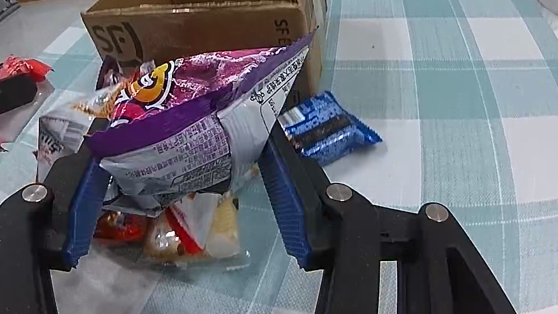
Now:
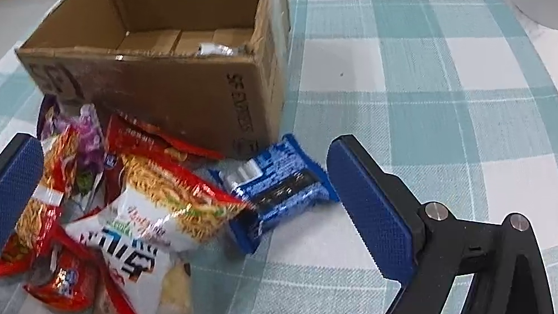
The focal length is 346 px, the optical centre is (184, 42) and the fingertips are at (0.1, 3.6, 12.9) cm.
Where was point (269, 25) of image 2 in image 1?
out of view
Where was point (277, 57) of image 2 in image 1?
[316, 21]
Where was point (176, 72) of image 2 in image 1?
[230, 22]
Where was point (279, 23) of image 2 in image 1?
out of view
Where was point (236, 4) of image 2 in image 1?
out of view
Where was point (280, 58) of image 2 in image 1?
[319, 26]
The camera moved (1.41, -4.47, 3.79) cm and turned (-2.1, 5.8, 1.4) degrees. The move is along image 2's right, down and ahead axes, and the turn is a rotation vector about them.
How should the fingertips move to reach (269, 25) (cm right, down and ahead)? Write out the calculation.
Same point in image 1: out of view, so can't triangulate
Depth by eye ≈ 23.4 cm
Right of the camera = (x - centre x) · depth / focal length = (269 - 184) · 23.4 / 346 = 5.7 cm
Down from the camera = (y - centre y) · depth / focal length = (25 - 42) · 23.4 / 346 = -1.1 cm
From the fingertips = (right, down, depth) - fingertips = (5.7, -1.1, 23.4) - (0.1, 3.6, 12.9) = (5.6, -4.7, 10.5) cm
Would the fingertips close on that exact spot? no
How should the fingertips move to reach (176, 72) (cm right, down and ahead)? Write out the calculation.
Same point in image 1: (230, 22)
Lens distortion: small
With the camera's turn undone = (230, 22) rotated by (2.1, -5.8, -1.4) degrees = (194, 9)
Shift in y = 9 - 72 = -63 px
Pixels from centre = 9 - 42 = -33 px
Depth = (focal length · move down - pixels from centre · move ahead) / shift = (346 · (-4.47) - (-33) · 3.79) / (-63) = (-1546.62 - (-125.07)) / (-63) = -1421.55 / (-63) = 22.6 cm
Right of the camera = (x - centre x) · depth / focal length = (176 - 184) · 22.6 / 346 = -0.5 cm
Down from the camera = (y - centre y) · depth / focal length = (72 - 42) · 22.6 / 346 = 2.0 cm
From the fingertips = (right, down, depth) - fingertips = (-0.5, 2.0, 22.6) - (0.1, 3.6, 12.9) = (-0.6, -1.6, 9.7) cm
Would the fingertips close on that exact spot? no
